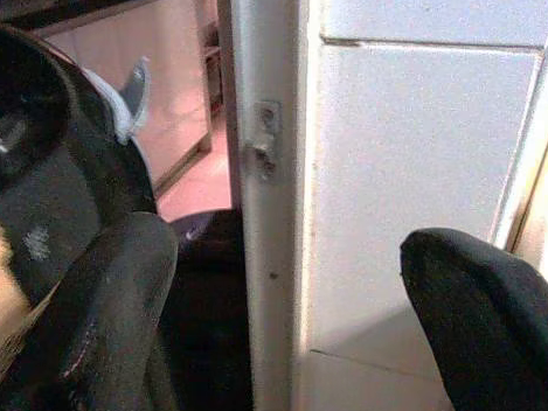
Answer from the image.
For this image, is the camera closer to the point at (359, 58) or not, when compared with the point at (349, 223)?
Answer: Yes.
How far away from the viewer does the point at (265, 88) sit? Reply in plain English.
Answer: I'd say 31.5 cm.
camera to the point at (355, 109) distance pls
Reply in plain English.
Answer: Its depth is about 29.9 cm.
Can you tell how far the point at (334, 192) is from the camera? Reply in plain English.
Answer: Roughly 33.6 cm.
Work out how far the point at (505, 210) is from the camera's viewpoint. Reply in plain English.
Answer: 31.1 cm from the camera.
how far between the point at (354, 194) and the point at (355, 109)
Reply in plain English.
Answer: They're about 6.3 cm apart.
